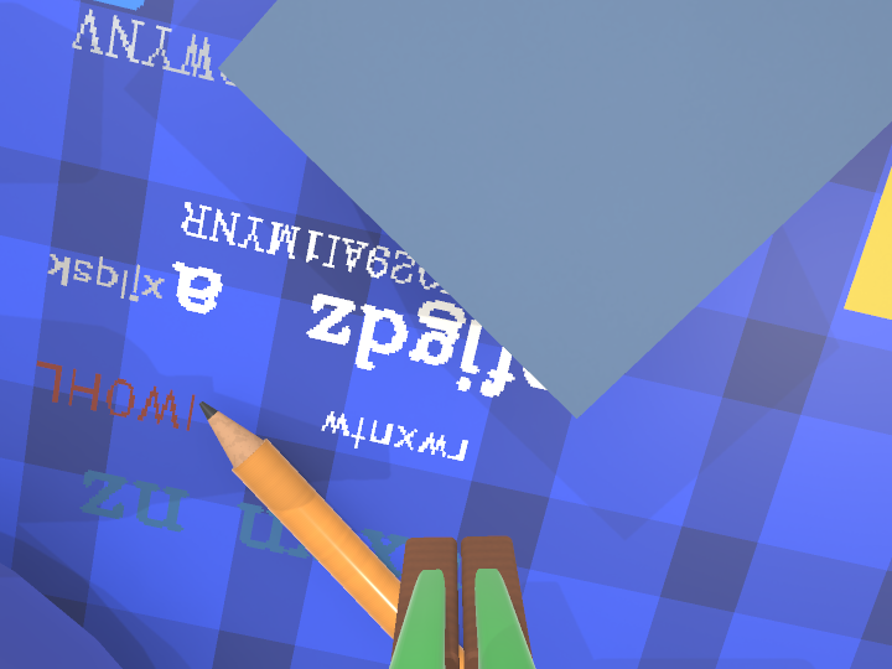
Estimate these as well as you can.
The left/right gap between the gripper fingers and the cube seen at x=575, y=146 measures 14 millimeters right.
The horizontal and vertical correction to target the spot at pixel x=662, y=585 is 49 millimeters right and 29 millimeters down.
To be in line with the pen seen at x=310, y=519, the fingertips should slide 32 millimeters left.
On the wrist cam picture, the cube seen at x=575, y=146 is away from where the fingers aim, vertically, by 68 millimeters up.
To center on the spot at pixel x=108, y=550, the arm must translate left.
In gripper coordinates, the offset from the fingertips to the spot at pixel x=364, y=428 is 21 millimeters left, 10 millimeters up and 39 millimeters forward.
